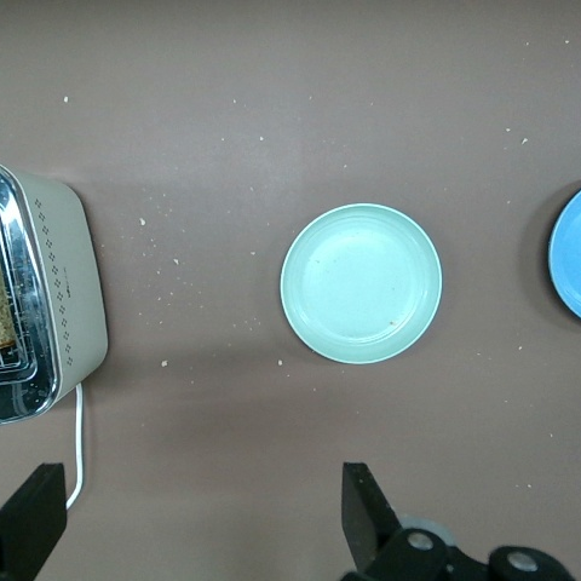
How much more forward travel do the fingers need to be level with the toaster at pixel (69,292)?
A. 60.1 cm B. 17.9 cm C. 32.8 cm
C
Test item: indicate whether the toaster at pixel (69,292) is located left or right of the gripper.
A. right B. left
B
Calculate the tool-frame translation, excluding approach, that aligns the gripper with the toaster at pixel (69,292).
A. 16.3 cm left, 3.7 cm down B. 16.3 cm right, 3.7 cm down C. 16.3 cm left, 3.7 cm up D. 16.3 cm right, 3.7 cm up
C
